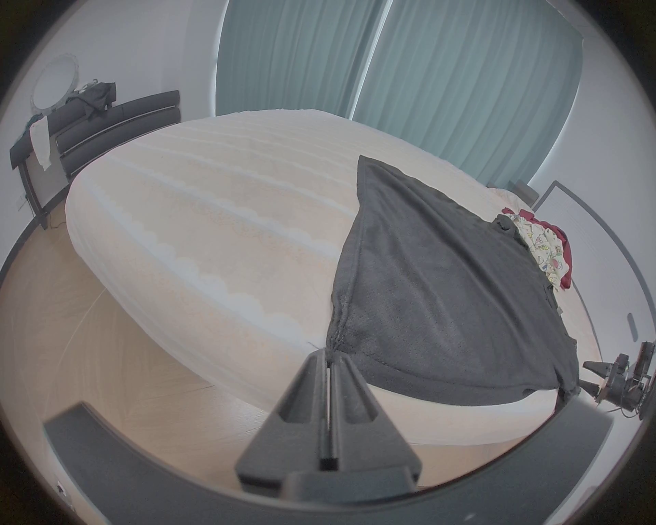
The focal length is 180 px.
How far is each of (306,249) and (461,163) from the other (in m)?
1.830

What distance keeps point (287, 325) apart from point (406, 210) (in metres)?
0.233

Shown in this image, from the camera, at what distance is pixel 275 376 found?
0.100m

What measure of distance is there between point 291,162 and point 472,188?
898 mm

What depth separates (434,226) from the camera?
0.741 feet

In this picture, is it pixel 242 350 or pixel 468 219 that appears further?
pixel 468 219

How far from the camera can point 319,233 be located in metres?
0.170

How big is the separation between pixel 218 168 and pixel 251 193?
9.5 centimetres

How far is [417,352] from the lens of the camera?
10.6 centimetres

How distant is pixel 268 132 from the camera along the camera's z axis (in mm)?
390

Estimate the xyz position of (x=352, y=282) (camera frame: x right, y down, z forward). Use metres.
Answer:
(0.018, 0.015, 0.130)

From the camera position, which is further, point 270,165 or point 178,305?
point 270,165

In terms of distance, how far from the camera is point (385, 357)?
0.339ft

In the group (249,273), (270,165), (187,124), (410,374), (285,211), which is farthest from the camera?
(187,124)

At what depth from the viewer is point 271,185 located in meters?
0.209

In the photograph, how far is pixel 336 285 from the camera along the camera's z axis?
0.427 ft

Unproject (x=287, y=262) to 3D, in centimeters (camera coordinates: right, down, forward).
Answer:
(-3.2, 0.0, 14.0)

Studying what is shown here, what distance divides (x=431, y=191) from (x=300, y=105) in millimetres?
1702

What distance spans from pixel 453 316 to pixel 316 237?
144 millimetres

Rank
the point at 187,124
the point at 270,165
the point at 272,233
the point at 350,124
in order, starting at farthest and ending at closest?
the point at 350,124
the point at 187,124
the point at 270,165
the point at 272,233

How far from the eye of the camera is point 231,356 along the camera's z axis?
0.100 meters

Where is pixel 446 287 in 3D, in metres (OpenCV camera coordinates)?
(0.117, 0.025, 0.153)
